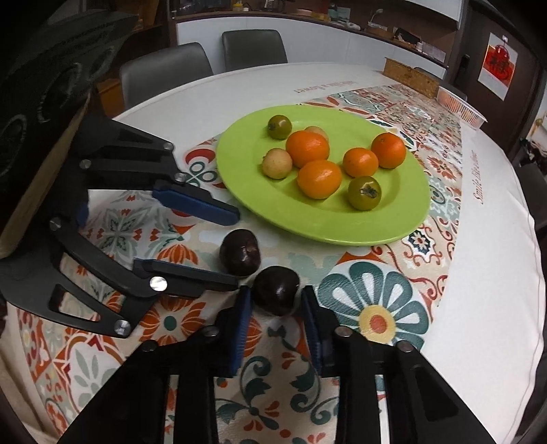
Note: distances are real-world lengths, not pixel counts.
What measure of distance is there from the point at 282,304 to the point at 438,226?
0.597 feet

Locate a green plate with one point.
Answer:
[403, 225]

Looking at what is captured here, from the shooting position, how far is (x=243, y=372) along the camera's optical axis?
0.10 m

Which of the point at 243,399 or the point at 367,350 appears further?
the point at 243,399

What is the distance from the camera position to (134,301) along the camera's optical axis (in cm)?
7.5

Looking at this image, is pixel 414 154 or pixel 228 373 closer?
pixel 228 373

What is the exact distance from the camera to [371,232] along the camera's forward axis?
5.45 inches

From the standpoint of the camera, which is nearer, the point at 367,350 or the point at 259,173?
the point at 367,350

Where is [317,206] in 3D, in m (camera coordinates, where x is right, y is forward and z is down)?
(0.033, 0.166, -0.023)

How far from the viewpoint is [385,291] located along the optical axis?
0.13m

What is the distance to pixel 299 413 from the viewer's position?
0.09 m

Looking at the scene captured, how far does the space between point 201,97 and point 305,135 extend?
0.944 ft

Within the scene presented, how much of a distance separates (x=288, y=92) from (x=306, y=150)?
0.859 feet

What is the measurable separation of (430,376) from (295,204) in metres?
0.14

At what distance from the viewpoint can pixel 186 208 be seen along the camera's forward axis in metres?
0.12

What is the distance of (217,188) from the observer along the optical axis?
0.18 m

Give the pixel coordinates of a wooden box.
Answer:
(412,77)

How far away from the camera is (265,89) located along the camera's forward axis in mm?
344

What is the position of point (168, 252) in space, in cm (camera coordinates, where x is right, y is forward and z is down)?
(-8.2, 14.3, 1.3)
